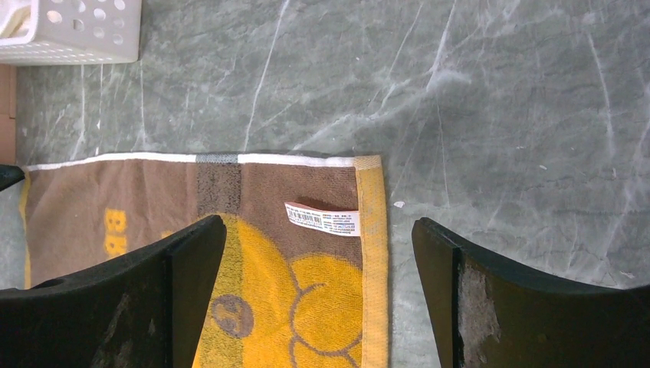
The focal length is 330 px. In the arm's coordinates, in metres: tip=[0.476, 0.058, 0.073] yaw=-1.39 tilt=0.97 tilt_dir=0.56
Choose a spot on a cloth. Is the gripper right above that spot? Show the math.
Cloth: at (297, 313)
Spot straight below the gripper: (370, 213)
Error right in the image ≈ -0.056 m
Error up in the image ≈ -0.073 m
Image right, in the arm's axes = (cos(yaw), sin(yaw)) = (cos(-1.39), sin(-1.39)) = (0.180, -0.984)
Image up, in the arm's axes = (-sin(yaw), cos(yaw)) = (0.984, 0.180)
Move = error right · image right + error up · image up = -0.056 · (0.180, -0.984) + (-0.073) · (0.984, 0.180) = (-0.082, 0.042) m
New position = tip + move = (0.476, 0.058) + (-0.082, 0.042) = (0.394, 0.100) m
Length of the move = √((-0.082)² + 0.042²) = 0.092 m
Lined up (within 0.02 m)? 0.092 ≥ 0.02, so no
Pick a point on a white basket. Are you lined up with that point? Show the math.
White basket: at (84, 31)
Spot straight below the gripper: (370, 213)
Error right in the image ≈ -0.224 m
Error up in the image ≈ 0.141 m
Image right, in the arm's axes = (cos(yaw), sin(yaw)) = (cos(-1.39), sin(-1.39)) = (0.180, -0.984)
Image up, in the arm's axes = (-sin(yaw), cos(yaw)) = (0.984, 0.180)
Move = error right · image right + error up · image up = -0.224 · (0.180, -0.984) + 0.141 · (0.984, 0.180) = (0.098, 0.246) m
New position = tip + move = (0.476, 0.058) + (0.098, 0.246) = (0.574, 0.304) m
Length of the move = √(0.098² + 0.246²) = 0.265 m
Lined up (within 0.02 m)? 0.265 ≥ 0.02, so no
